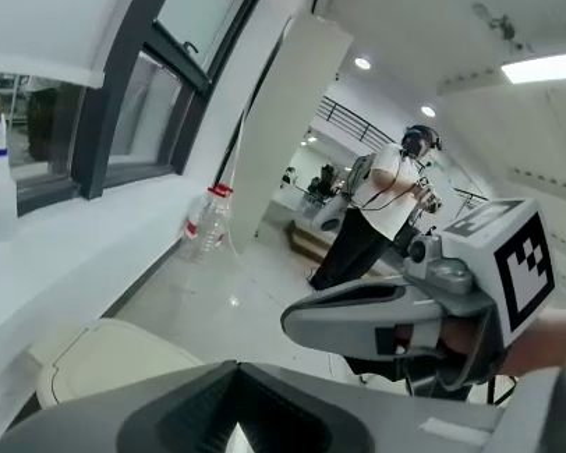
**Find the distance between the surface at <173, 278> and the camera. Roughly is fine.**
100cm

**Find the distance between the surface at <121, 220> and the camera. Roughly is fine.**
60cm

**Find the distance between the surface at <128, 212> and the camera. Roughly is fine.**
67cm

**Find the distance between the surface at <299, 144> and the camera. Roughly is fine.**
149cm

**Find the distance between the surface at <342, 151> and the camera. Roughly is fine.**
684cm

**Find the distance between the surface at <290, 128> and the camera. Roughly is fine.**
145cm

